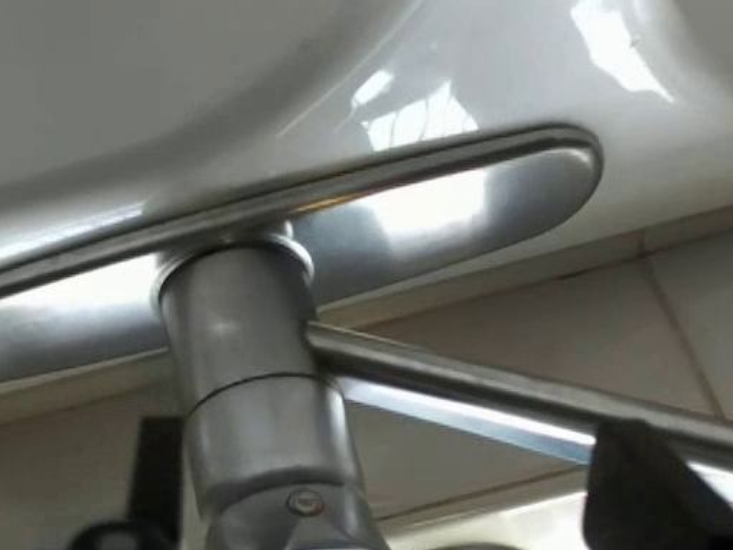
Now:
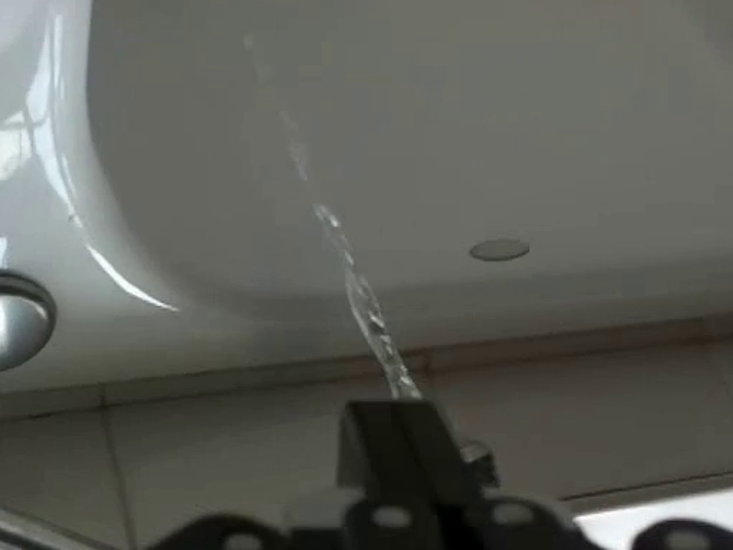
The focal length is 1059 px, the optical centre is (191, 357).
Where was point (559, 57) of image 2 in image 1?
out of view
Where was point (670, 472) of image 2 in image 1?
out of view
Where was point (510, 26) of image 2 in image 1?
out of view
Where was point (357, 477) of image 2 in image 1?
on the gripper
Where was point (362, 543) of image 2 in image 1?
on the gripper
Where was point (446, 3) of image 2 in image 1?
out of view
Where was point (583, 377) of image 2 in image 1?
out of view
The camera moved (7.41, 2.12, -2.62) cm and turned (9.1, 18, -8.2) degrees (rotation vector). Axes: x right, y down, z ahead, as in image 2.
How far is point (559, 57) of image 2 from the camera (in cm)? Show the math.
Match in image 1: out of view, so can't triangulate
Depth ≈ 53.8 cm
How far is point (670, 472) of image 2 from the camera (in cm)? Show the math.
Match in image 1: out of view, so can't triangulate
Depth ≈ 47.6 cm
